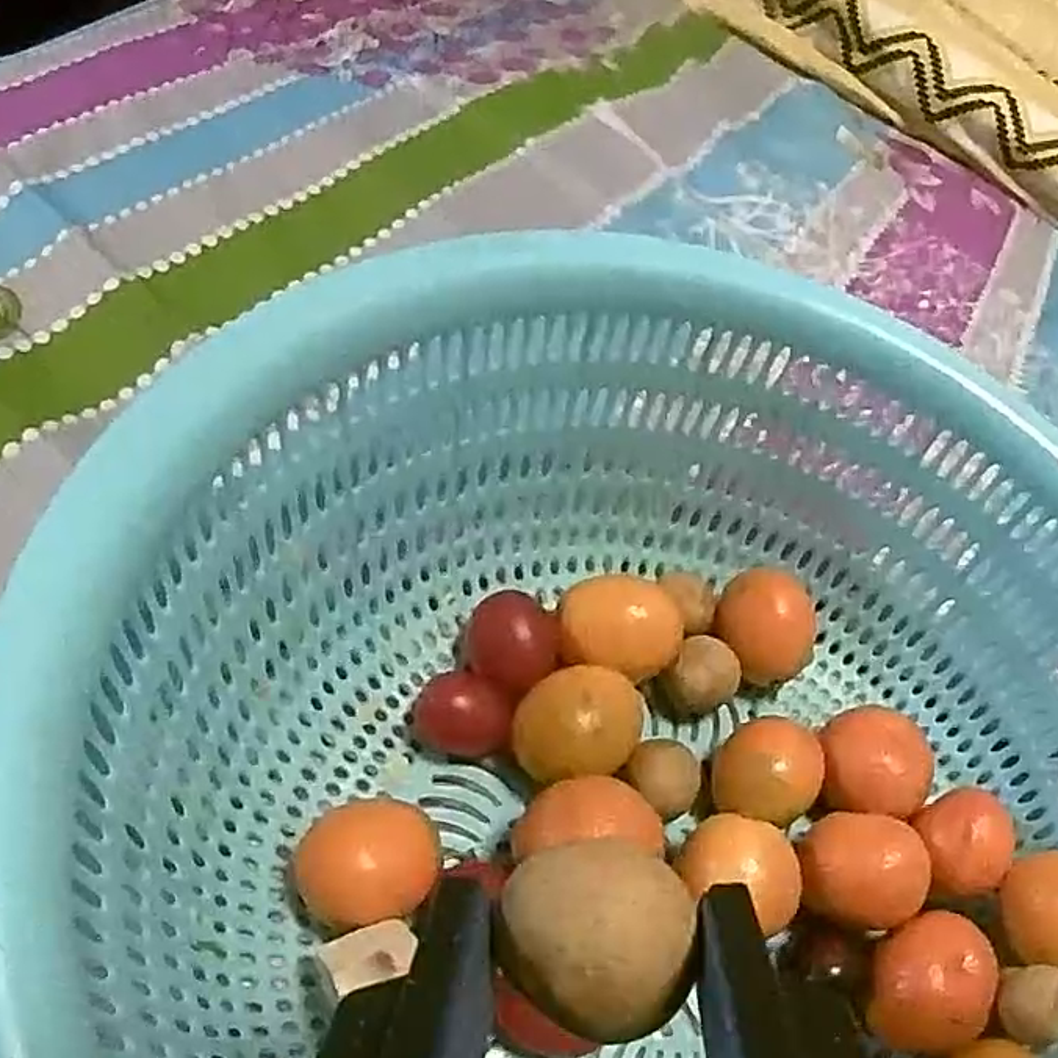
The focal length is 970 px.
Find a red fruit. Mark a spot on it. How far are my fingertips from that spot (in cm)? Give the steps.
Where the fingertips would meet: at (605, 920), depth ≈ 13.1 cm
Red fruit: at (509, 637), depth ≈ 28.4 cm
Ahead = object depth - fingertip depth = 28.4 - 13.1 = 15.3 cm
Right of the fingertips ≈ -2.9 cm
Down from the fingertips ≈ -4.4 cm
Straight-line distance = √(ahead² + right² + down²) = √(15.3² + (-2.9)² + (-4.4)²) = 16.2 cm
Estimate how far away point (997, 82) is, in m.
0.62
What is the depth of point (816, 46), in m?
0.64
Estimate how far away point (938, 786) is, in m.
0.33
